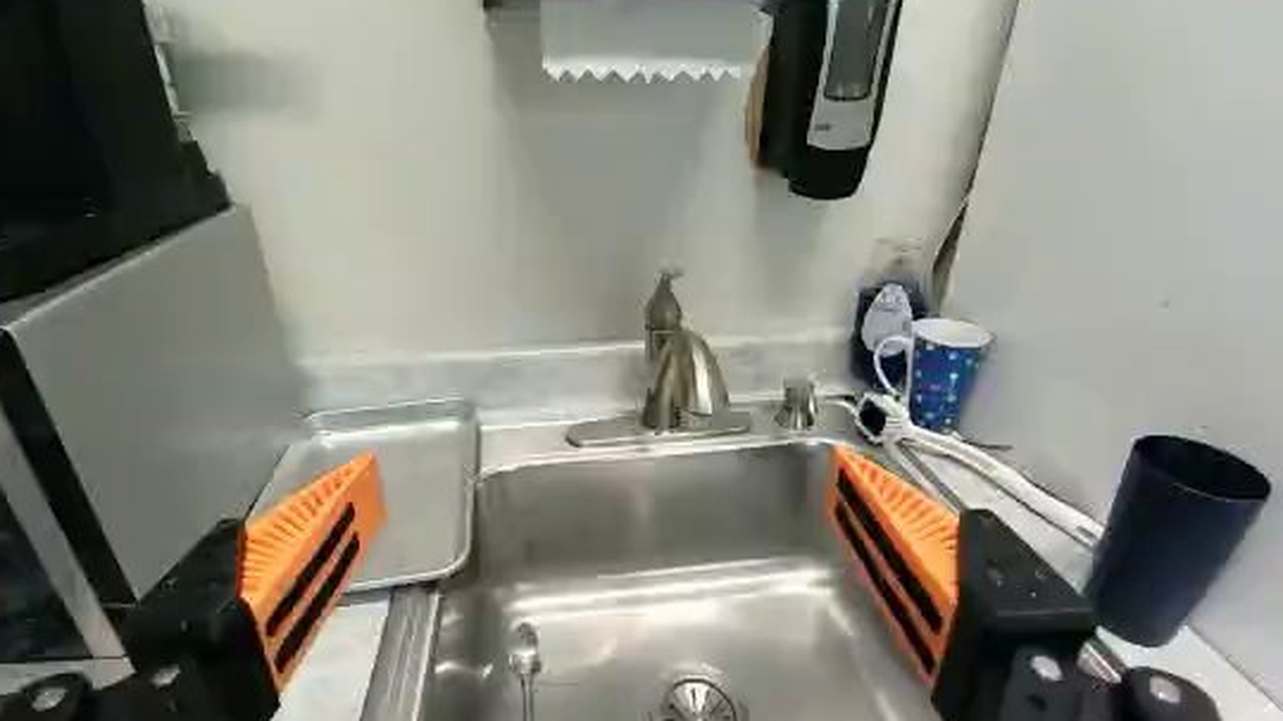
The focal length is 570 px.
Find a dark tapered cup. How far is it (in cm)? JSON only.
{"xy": [1177, 538], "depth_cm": 43.6}
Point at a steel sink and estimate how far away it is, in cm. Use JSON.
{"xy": [636, 696], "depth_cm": 67.0}
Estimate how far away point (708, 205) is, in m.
0.776
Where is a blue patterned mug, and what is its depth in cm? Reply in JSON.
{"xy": [943, 374], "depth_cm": 72.4}
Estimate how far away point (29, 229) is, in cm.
40.0
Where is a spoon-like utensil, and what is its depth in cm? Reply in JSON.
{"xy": [529, 700], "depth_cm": 65.5}
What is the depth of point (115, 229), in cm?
45.4
